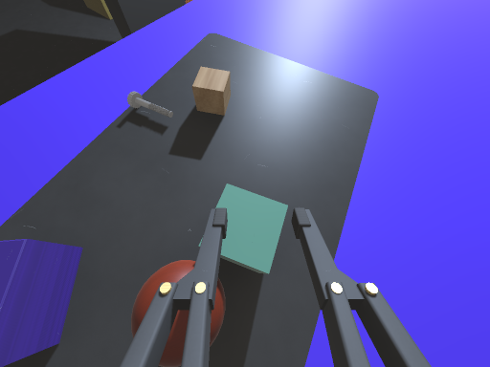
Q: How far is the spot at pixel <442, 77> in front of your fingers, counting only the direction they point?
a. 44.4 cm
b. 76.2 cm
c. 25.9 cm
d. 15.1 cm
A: c
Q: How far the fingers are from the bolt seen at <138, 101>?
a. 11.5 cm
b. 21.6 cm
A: b
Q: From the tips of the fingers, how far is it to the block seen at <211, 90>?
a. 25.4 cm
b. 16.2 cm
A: b
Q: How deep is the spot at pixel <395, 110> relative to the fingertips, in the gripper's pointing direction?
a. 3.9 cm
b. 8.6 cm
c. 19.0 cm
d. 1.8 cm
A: c
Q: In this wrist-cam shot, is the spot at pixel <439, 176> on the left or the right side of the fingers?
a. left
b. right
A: b
